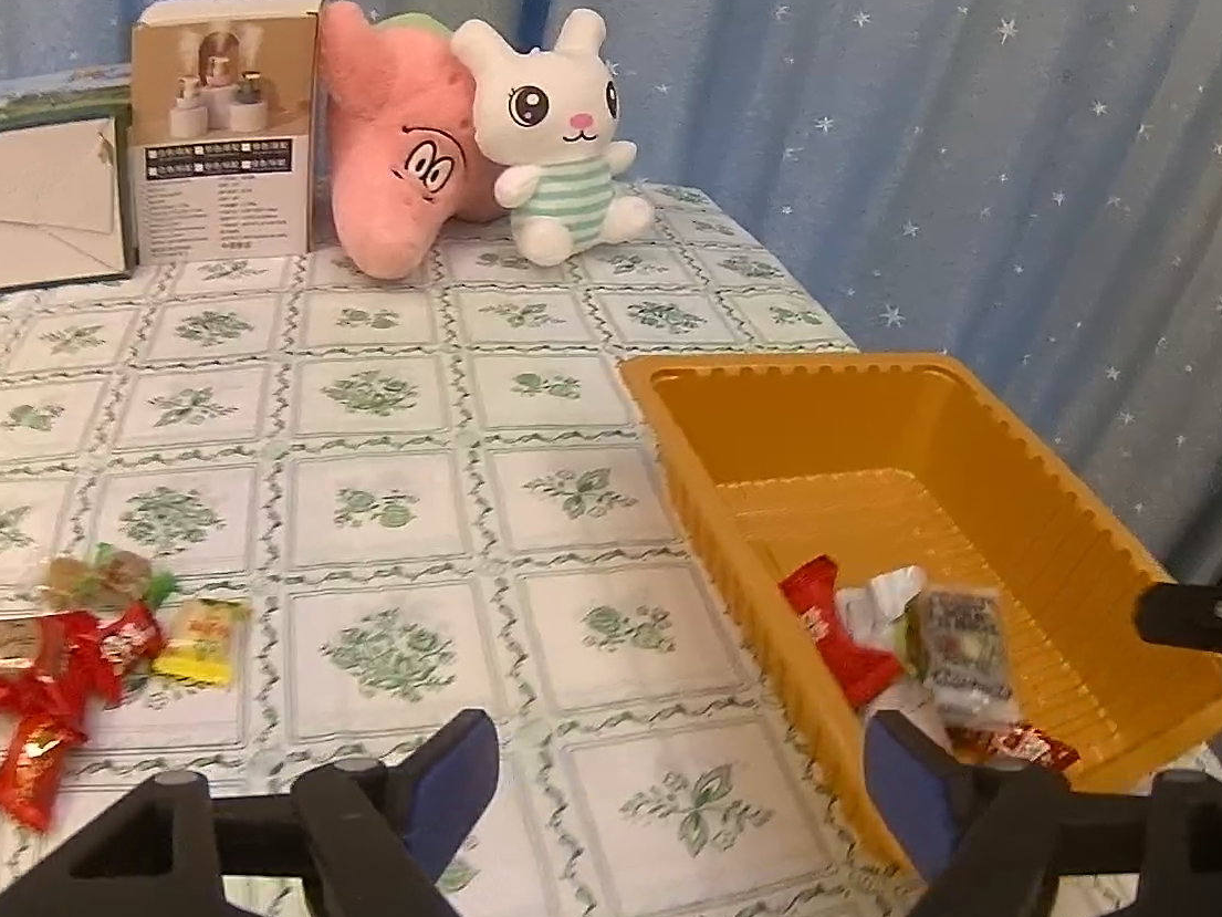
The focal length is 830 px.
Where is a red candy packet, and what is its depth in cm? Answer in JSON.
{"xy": [862, 671], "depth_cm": 31.9}
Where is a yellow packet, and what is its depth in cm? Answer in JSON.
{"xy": [198, 652], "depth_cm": 27.8}
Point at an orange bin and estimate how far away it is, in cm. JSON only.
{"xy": [874, 461], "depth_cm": 47.3}
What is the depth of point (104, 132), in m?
0.402
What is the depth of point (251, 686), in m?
0.284
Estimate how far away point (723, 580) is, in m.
0.357
